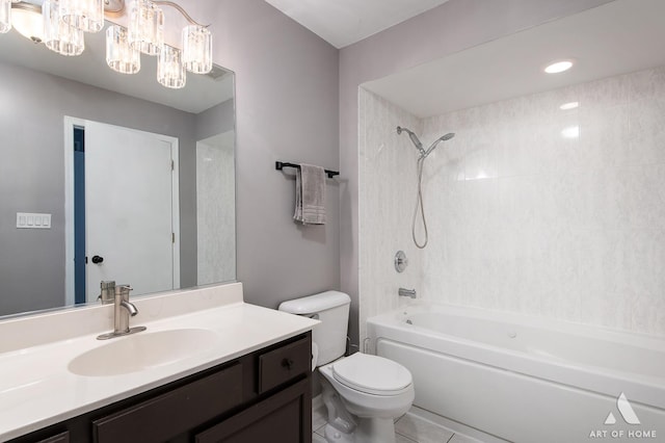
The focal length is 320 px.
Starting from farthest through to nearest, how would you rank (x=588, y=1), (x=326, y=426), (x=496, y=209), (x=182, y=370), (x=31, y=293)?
(x=496, y=209)
(x=326, y=426)
(x=588, y=1)
(x=31, y=293)
(x=182, y=370)

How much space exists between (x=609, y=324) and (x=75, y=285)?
118 inches

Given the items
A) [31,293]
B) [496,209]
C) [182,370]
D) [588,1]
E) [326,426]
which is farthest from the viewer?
[496,209]

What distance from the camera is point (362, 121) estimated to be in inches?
92.7

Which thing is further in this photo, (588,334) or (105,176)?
(588,334)

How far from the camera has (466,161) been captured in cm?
274

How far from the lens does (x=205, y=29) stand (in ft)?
4.66

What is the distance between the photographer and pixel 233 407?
1038 millimetres

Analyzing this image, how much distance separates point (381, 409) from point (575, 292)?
167 centimetres

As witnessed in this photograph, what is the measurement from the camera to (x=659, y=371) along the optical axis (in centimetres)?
180

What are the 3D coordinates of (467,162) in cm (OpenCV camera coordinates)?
(115, -50, 273)

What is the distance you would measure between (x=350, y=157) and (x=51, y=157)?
1.69 meters

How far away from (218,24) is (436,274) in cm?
247

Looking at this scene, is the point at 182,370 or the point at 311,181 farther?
the point at 311,181

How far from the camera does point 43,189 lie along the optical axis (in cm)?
113

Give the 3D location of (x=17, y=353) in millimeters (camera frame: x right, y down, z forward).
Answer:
(-1026, 428, 1040)

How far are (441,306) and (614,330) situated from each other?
1133 millimetres

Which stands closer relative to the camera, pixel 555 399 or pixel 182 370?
pixel 182 370

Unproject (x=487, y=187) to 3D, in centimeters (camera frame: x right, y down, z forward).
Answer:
(128, -28, 263)

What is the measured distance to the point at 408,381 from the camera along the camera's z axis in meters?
1.65

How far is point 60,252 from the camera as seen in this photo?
1.17 metres

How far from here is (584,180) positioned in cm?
223

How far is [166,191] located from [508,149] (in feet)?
8.02
